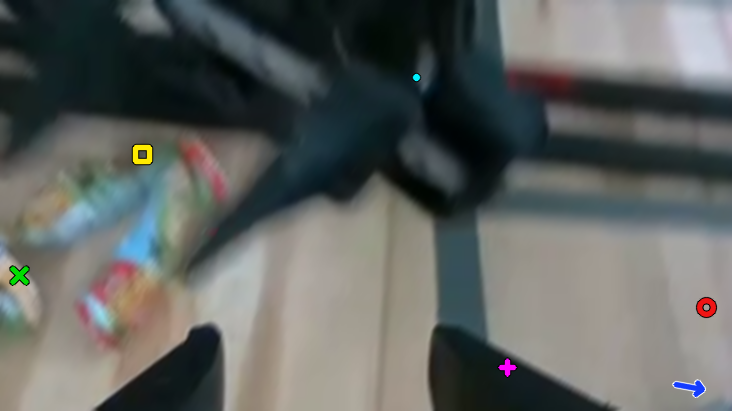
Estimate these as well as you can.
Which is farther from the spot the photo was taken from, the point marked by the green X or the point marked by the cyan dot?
the point marked by the green X

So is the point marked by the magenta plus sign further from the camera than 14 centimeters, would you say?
no

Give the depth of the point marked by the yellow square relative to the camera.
39 centimeters

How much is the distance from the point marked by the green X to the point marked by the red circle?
38 centimeters

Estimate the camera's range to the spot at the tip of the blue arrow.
36 centimeters

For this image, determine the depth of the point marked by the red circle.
39 centimeters

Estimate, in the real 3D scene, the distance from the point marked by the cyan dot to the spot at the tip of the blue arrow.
27 centimeters

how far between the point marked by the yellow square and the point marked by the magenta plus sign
35 centimeters

